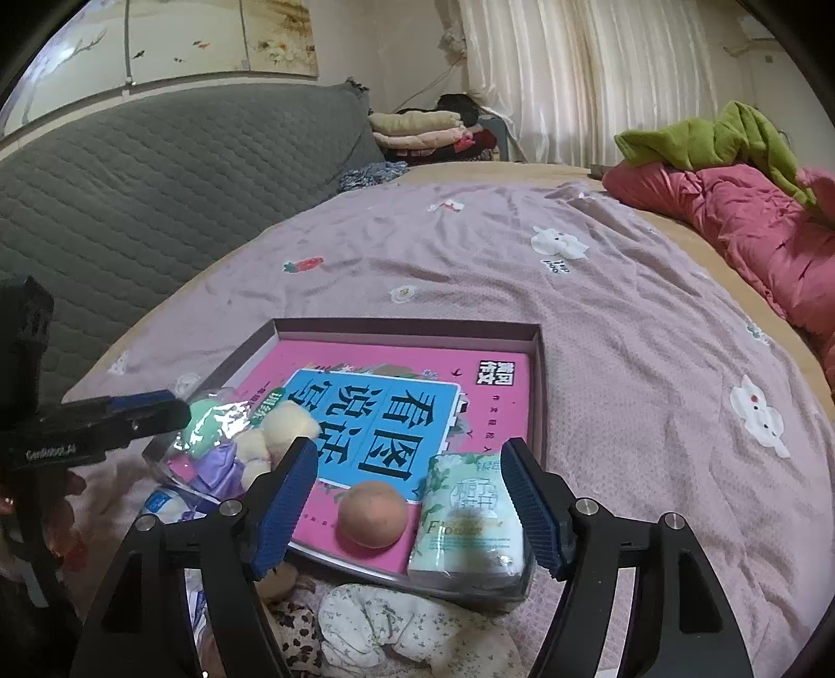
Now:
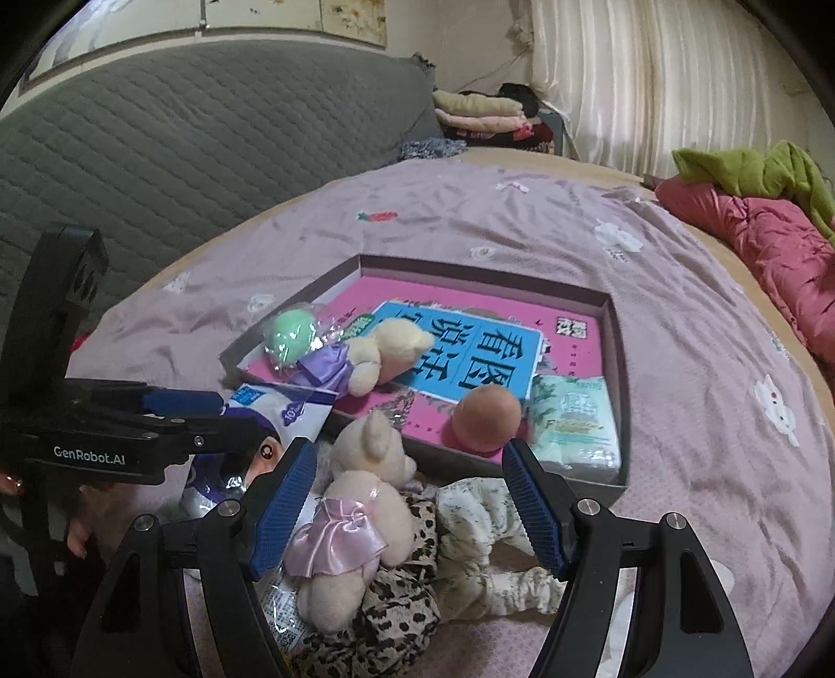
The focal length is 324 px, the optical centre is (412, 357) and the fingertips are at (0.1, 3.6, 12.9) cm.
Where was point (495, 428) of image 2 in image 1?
[371, 533]
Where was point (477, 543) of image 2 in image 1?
[353, 652]
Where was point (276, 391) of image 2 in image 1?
[178, 496]
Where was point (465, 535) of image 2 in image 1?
[341, 644]
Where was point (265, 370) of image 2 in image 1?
[177, 468]
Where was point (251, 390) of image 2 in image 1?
[160, 494]
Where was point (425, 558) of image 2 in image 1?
[301, 664]
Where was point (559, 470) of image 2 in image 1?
[437, 584]
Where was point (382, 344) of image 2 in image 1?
[268, 440]
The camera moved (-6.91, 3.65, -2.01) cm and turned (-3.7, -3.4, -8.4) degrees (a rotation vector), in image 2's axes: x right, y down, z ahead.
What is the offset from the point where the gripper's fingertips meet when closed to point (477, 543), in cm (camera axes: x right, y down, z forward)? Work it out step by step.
Same point in image 1: (353, 652)
Lens distortion: too large to triangulate
Depth by eye ~ 12.8 cm
Right of the camera ~ 3.0 cm
Down from the camera ~ 8.5 cm
Offset = (right, down, depth) - fingertips = (3.0, 8.5, 12.8) - (0.1, 3.6, 12.9) = (2.9, 4.9, -0.1) cm
Between the fingers? no
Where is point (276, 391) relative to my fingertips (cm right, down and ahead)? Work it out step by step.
Same point in image 1: (178, 496)
Lens distortion: too large to triangulate
Depth by eye ~ 19.0 cm
Right of the camera ~ -8.5 cm
Down from the camera ~ 2.2 cm
Offset = (right, down, depth) - fingertips = (-8.5, 2.2, 19.0) - (0.1, 3.6, 12.9) = (-8.6, -1.4, 6.1) cm
Between the fingers? no
